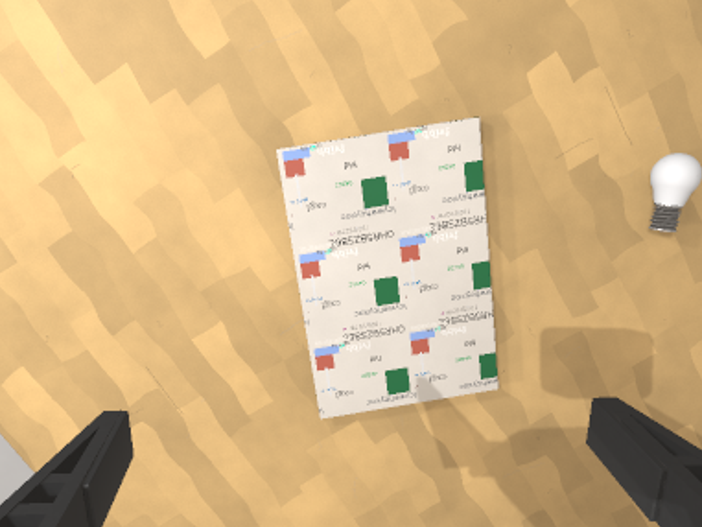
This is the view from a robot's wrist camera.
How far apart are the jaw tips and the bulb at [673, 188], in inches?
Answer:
14.0 in
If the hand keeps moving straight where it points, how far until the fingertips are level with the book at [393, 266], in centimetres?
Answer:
27.6 cm
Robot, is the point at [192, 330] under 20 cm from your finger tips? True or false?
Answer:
false
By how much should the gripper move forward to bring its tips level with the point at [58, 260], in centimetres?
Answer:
27.8 cm
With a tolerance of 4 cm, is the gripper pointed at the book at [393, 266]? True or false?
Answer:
false
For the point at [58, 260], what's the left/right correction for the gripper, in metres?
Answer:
left 0.167 m
